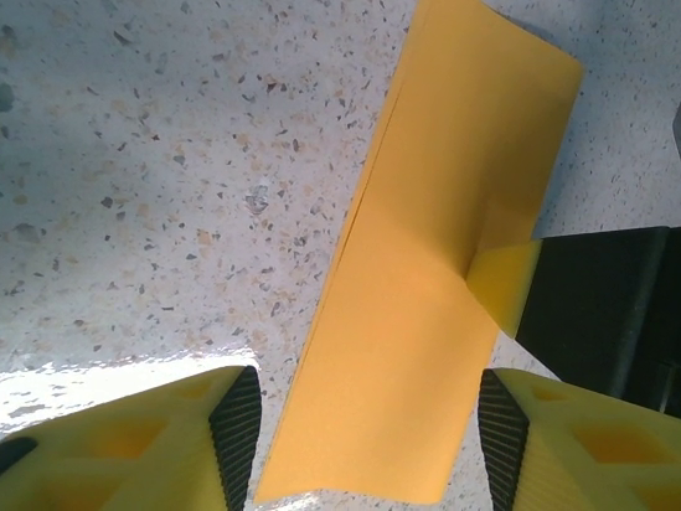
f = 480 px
For the orange-yellow paper sheet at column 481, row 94, what's the left/right correction for the gripper? Right: 4.5 centimetres
After going 7.4 centimetres forward, am I still short of the orange-yellow paper sheet? Reply YES or NO. YES
How far above or below the gripper's pointing line is the orange-yellow paper sheet in the wrist camera image? Up: 2.6 centimetres
